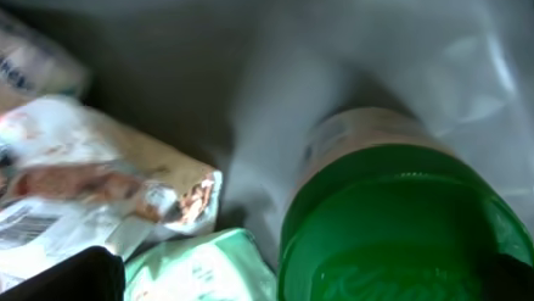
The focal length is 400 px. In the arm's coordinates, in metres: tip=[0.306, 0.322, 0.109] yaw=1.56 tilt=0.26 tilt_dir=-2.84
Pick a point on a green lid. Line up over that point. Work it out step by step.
Green lid: pixel (398, 240)
Going straight down, the gripper lands at: (296, 271)
Gap right in the picture ~ 0.023 m
Gap up in the picture ~ 0.012 m
Picture right, in the arm's axes = (cos(yaw), sin(yaw)) = (cos(1.56), sin(1.56)) = (0.011, 1.000)
Picture up, in the arm's axes = (-sin(yaw), cos(yaw)) = (-1.000, 0.011)
Move = gap right * picture right + gap up * picture up = 0.023 * (0.011, 1.000) + 0.012 * (-1.000, 0.011) = (-0.012, 0.023) m
Goal = tip + move = (0.306, 0.322) + (-0.012, 0.023) = (0.294, 0.345) m
Distance to move = sqrt((-0.012)**2 + 0.023**2) = 0.026 m
Lined up before the move (within 0.02 m)? 0.026 >= 0.02, so no
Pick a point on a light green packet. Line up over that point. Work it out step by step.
Light green packet: pixel (202, 289)
Going straight down, the gripper lands at: (296, 271)
Gap right in the picture ~ -0.046 m
Gap up in the picture ~ -0.051 m
Picture right, in the arm's axes = (cos(yaw), sin(yaw)) = (cos(1.56), sin(1.56)) = (0.011, 1.000)
Picture up, in the arm's axes = (-sin(yaw), cos(yaw)) = (-1.000, 0.011)
Move = gap right * picture right + gap up * picture up = -0.046 * (0.011, 1.000) + (-0.051) * (-1.000, 0.011) = (0.050, -0.047) m
Goal = tip + move = (0.306, 0.322) + (0.050, -0.047) = (0.356, 0.275) m
Distance to move = sqrt(0.050**2 + (-0.047)**2) = 0.069 m
Lined up before the move (within 0.02 m)? 0.069 >= 0.02, so no
